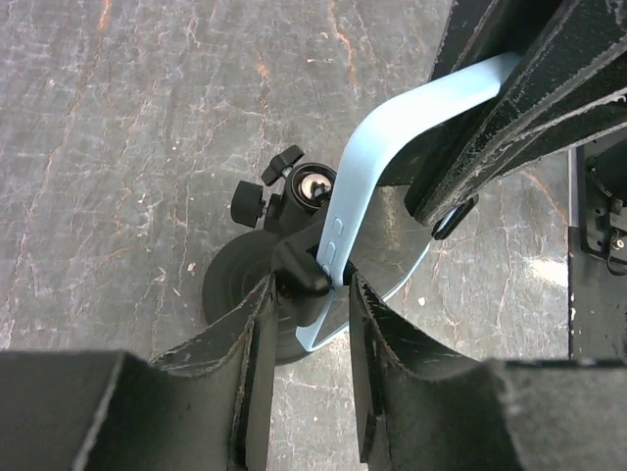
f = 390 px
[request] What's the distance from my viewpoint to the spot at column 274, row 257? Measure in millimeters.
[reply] 137mm
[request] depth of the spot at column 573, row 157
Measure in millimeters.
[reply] 453mm
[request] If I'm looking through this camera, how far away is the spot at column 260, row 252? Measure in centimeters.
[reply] 32.2cm
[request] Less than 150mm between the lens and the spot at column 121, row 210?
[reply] no
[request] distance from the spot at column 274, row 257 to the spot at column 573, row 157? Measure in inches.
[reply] 18.1in
